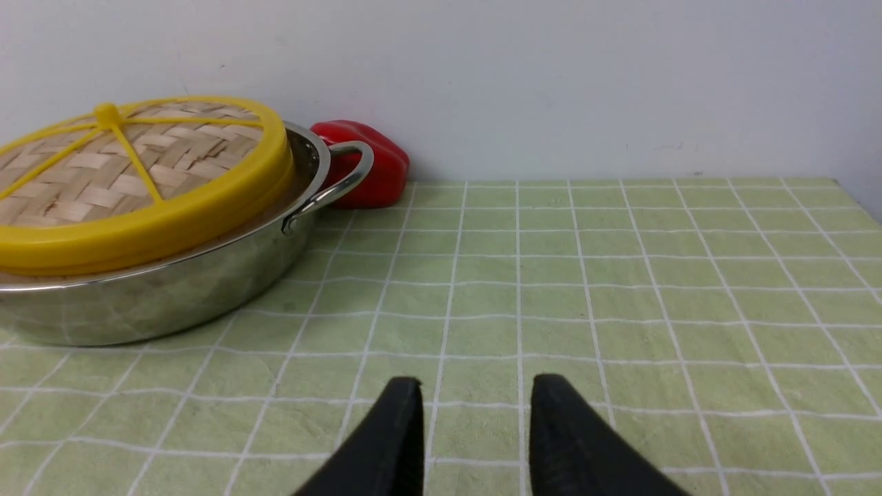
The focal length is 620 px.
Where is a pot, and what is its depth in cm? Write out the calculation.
Position in the image: (138, 304)
Edges: (27, 338), (372, 159)
Size in pixels = √((372 - 27)² + (338 - 159)²) = 389 px
True size ≈ 24.9 cm
Depth = focal length · true size / size in pixels = 620 · 24.9 / 389 = 39.7 cm
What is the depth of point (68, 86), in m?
0.572
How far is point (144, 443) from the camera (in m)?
0.337
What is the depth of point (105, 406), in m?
0.363
